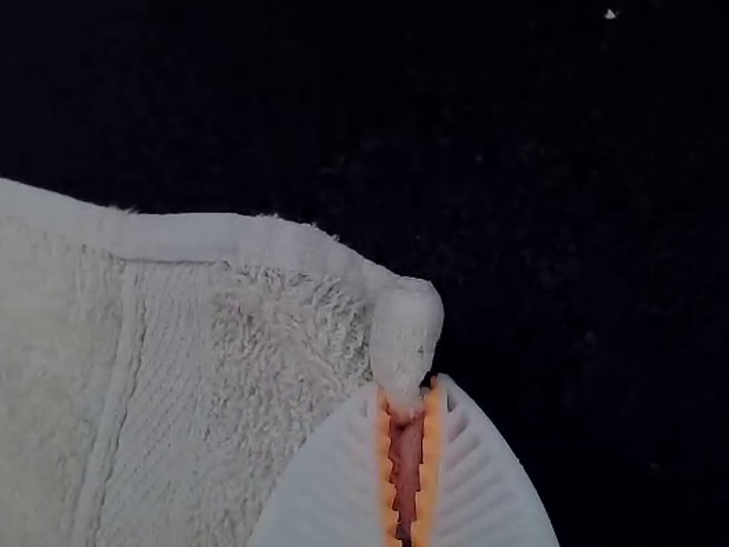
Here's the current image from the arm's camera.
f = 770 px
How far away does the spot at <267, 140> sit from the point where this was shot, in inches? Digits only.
6.4
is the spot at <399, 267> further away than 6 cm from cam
yes
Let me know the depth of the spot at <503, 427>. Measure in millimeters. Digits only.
128
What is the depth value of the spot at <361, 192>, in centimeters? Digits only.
15.1
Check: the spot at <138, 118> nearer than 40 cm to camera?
yes
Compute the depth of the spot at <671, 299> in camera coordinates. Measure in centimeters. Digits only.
12.7
